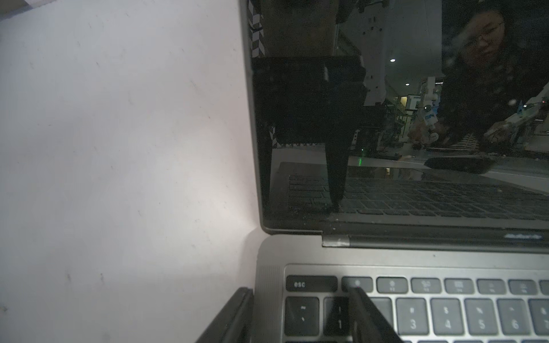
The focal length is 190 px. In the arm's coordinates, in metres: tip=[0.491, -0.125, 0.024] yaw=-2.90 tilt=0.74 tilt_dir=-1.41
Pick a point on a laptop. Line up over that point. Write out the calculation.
Laptop: at (405, 217)
Spot straight below the gripper: (282, 282)
Gap right in the picture ≈ 0.077 m
Gap up in the picture ≈ 0.033 m
Picture right, in the arm's axes = (cos(yaw), sin(yaw)) = (cos(-2.90), sin(-2.90)) = (-0.971, -0.239)
Picture up, in the arm's axes = (-sin(yaw), cos(yaw)) = (0.239, -0.971)
Move = gap right * picture right + gap up * picture up = 0.077 * (-0.971, -0.239) + 0.033 * (0.239, -0.971) = (-0.067, -0.050) m
Goal = tip + move = (0.491, -0.125) + (-0.067, -0.050) = (0.424, -0.175) m
Length of the move = sqrt((-0.067)^2 + (-0.050)^2) = 0.084 m
Lined up already (within 0.02 m)? 0.084 >= 0.02, so no
